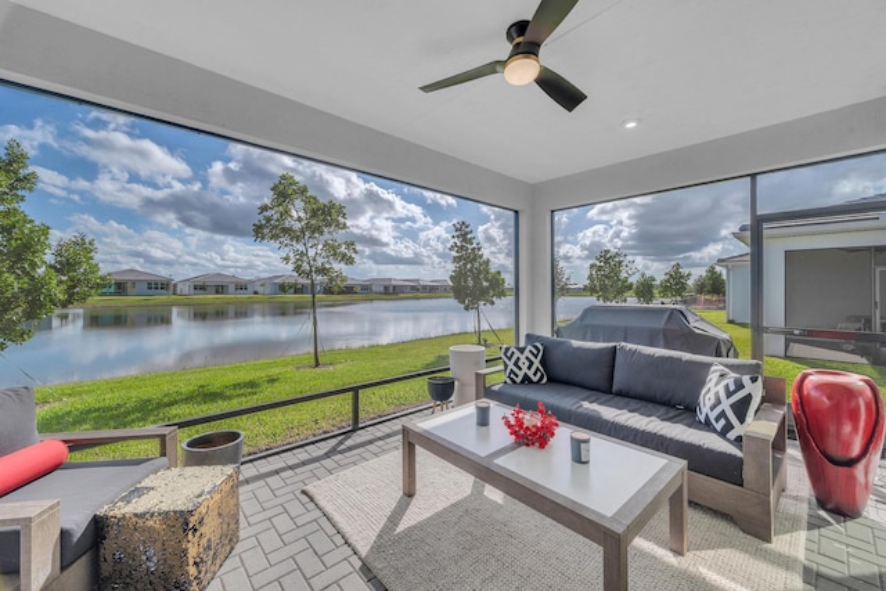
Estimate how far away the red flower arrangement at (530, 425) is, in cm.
215.2
